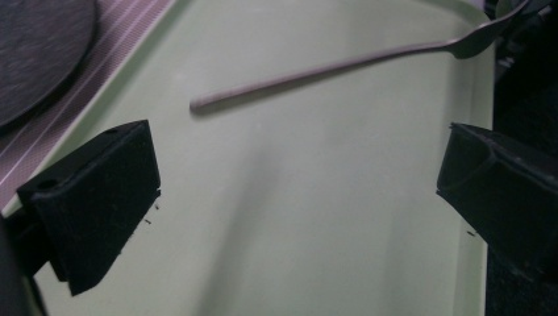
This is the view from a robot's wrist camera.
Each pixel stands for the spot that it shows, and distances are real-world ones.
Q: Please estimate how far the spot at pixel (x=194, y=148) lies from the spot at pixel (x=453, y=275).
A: 18.5 centimeters
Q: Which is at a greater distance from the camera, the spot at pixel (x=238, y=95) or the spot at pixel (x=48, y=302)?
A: the spot at pixel (x=238, y=95)
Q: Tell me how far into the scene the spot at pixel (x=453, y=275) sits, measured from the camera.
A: 17.7 centimeters
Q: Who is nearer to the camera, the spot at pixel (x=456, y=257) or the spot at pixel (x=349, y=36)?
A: the spot at pixel (x=456, y=257)
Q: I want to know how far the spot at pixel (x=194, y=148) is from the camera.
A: 19.3 centimeters
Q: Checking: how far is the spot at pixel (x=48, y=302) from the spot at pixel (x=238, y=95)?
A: 16.6 centimeters
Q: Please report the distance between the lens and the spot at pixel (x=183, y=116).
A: 20.1 centimeters
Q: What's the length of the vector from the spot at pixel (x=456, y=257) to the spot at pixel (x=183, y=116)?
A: 20.4 centimeters
